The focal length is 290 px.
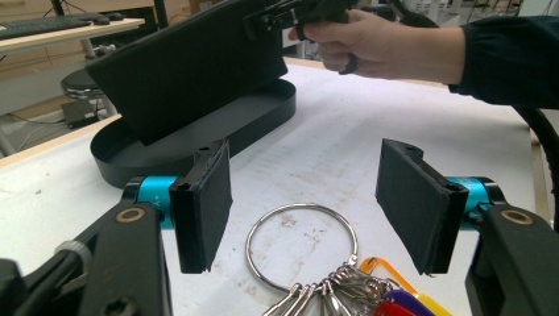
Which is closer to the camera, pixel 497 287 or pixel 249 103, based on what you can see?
pixel 497 287

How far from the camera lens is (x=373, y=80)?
535mm

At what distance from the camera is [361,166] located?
0.309 meters

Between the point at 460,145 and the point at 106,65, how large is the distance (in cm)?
39.5

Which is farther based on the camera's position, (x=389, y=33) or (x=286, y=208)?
(x=389, y=33)

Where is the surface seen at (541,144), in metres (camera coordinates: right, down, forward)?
(0.314, -0.016, 0.341)

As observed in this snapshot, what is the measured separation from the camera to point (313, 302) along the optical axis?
183mm

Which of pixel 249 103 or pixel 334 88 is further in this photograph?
pixel 334 88

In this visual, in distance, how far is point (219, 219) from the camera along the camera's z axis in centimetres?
9.3

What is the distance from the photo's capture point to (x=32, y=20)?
1.382 meters

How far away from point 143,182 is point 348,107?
394 millimetres

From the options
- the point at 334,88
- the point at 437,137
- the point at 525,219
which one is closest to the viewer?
the point at 525,219

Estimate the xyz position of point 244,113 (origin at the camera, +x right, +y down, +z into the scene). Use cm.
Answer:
(-5.3, -6.7, 43.4)

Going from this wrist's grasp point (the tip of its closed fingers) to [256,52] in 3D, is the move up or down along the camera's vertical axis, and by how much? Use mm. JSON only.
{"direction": "up", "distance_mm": 128}

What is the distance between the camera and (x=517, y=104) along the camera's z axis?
1.064ft

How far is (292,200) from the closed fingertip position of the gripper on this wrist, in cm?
15.8

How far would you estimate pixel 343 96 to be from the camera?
1.559 feet

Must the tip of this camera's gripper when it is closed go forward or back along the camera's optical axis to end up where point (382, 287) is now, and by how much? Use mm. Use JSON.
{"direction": "forward", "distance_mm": 57}

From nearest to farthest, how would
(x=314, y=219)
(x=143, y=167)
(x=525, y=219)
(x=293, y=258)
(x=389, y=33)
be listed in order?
(x=525, y=219)
(x=293, y=258)
(x=314, y=219)
(x=143, y=167)
(x=389, y=33)

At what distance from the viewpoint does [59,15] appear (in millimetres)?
1588

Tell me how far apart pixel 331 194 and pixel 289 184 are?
43 mm

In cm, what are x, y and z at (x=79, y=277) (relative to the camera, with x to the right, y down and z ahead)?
(-4.3, 2.6, 6.1)

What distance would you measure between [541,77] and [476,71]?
58 millimetres

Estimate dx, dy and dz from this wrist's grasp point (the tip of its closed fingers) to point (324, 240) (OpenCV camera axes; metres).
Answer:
(0.026, 0.058, 0.113)

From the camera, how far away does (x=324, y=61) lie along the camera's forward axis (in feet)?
1.179

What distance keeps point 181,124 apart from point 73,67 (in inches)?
67.55

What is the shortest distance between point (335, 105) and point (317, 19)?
0.527 feet
